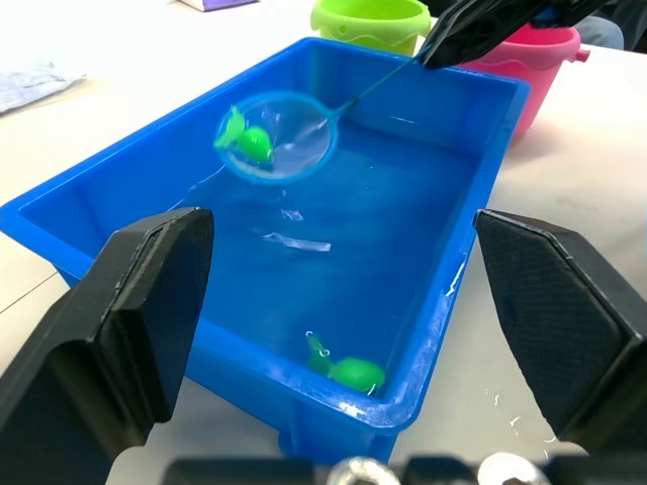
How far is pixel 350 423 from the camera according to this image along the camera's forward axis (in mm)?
118

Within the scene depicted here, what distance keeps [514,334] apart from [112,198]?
212mm

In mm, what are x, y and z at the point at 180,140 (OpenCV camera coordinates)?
(-88, -62, 245)

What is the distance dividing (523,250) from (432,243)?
17.6 centimetres

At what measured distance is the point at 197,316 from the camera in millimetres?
84

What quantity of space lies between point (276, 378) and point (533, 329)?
79 mm

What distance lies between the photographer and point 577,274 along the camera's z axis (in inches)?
2.50

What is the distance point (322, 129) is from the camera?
0.934 feet

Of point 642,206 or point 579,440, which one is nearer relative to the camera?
point 579,440

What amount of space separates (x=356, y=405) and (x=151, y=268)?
0.080 m

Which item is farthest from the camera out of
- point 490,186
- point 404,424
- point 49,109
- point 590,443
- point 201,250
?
point 49,109

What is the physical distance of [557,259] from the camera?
0.067 m

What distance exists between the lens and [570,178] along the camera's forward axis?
1.108ft

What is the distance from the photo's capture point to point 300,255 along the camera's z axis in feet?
0.792

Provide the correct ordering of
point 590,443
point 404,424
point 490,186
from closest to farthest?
point 590,443 → point 404,424 → point 490,186

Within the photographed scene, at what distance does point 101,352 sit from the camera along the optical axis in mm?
54

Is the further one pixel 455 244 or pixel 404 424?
pixel 455 244

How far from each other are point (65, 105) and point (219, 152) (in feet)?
0.991

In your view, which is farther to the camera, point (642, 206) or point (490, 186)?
point (642, 206)

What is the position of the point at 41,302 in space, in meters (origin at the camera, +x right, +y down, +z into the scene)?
(-0.154, 0.034, 0.217)

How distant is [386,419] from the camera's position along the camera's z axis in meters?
0.115

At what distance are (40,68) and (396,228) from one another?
479 millimetres

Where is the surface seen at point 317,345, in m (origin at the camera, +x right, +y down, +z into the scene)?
(-0.002, 0.051, 0.197)
